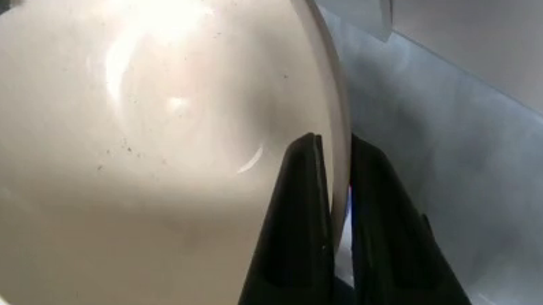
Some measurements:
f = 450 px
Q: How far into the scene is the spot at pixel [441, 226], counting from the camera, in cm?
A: Approx. 63.8 centimetres
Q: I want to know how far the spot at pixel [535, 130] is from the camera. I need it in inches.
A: Approx. 23.5 inches
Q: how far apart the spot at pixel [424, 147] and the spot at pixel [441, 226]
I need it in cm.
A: Approx. 11.9 centimetres
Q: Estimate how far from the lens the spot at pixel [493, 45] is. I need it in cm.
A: Approx. 45.4 centimetres
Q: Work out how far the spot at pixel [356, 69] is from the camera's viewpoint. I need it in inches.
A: Approx. 26.2 inches
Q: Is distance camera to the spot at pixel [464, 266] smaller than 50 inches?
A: Yes
